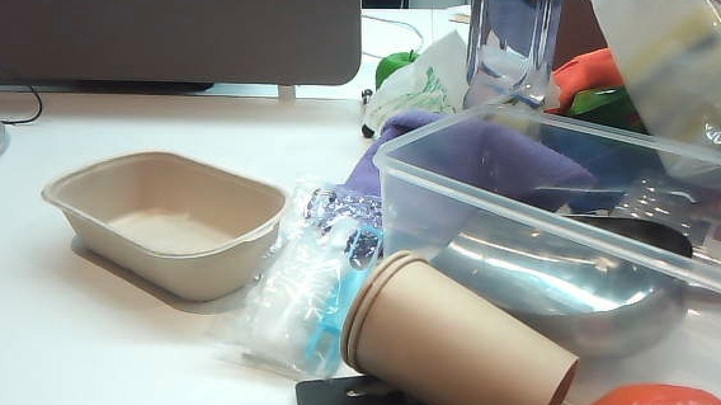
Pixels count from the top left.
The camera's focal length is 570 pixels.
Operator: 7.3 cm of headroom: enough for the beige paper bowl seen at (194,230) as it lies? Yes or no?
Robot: Yes.
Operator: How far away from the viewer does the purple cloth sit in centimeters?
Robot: Somewhere near 42.4 cm.
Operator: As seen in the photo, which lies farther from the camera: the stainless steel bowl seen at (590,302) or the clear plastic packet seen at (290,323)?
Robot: the clear plastic packet
